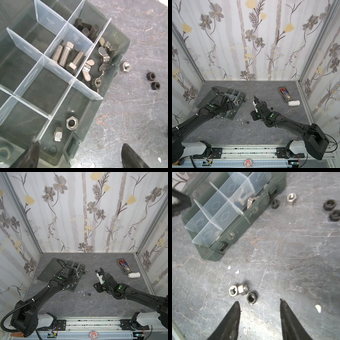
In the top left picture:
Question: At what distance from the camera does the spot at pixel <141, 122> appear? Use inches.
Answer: Approximately 11.1 in

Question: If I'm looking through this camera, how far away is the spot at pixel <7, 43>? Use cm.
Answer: Approximately 18.1 cm

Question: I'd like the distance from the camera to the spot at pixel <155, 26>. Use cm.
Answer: Approximately 36.4 cm

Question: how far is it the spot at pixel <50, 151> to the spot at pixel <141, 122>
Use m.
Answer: Approximately 0.230 m

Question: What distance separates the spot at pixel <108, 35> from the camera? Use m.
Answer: Approximately 0.262 m

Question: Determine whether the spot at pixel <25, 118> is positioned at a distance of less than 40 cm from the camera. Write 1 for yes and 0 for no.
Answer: 1

